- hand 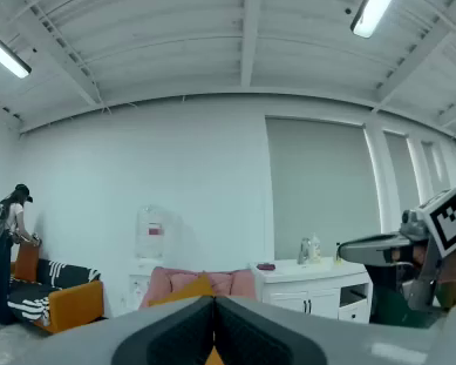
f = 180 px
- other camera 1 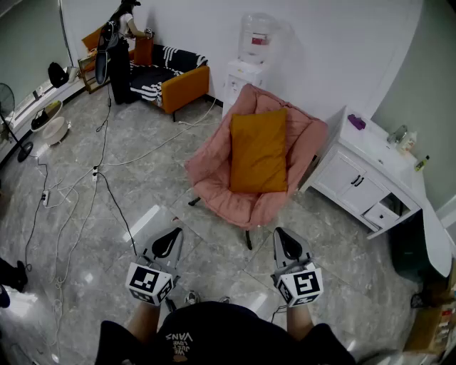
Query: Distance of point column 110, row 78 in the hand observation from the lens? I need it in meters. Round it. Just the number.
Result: 1.8
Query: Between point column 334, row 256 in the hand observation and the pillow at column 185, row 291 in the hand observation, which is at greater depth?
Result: point column 334, row 256 in the hand observation
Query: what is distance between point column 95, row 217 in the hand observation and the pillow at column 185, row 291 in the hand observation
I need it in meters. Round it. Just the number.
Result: 1.6
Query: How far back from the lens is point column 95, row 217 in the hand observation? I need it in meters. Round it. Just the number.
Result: 1.7
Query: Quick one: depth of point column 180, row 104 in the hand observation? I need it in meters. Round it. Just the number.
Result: 2.2
